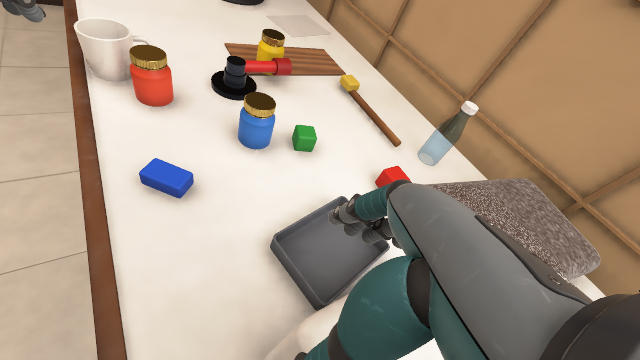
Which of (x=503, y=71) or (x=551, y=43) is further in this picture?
(x=503, y=71)

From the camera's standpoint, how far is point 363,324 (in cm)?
9.6

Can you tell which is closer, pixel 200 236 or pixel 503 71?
pixel 200 236

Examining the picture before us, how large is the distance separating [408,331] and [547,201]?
0.784 metres

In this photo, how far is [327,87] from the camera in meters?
0.830

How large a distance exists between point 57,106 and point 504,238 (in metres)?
2.134

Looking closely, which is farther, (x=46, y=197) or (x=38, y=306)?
(x=46, y=197)

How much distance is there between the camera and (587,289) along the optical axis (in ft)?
2.001

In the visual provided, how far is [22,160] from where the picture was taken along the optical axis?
126.2cm

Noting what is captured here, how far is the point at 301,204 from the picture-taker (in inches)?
20.29

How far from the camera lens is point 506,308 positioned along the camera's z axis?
65 millimetres

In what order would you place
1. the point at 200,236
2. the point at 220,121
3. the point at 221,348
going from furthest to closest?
the point at 220,121, the point at 200,236, the point at 221,348

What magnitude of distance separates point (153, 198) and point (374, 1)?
3.536 feet

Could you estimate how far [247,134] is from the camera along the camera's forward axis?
53.7cm

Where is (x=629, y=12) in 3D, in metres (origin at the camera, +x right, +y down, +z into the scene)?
(0.631, -0.341, 0.548)

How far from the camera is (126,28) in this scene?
0.555 metres

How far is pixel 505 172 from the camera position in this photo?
0.799 meters

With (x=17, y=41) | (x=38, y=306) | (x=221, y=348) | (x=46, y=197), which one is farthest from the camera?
(x=17, y=41)

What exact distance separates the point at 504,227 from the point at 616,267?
364mm

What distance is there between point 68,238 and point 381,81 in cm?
141.0

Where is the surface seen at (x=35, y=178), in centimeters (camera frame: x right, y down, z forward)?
(-129.9, -0.7, 122.8)

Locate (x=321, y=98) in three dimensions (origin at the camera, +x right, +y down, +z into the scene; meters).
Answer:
(0.004, -0.236, 0.779)

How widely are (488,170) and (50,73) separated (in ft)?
7.866
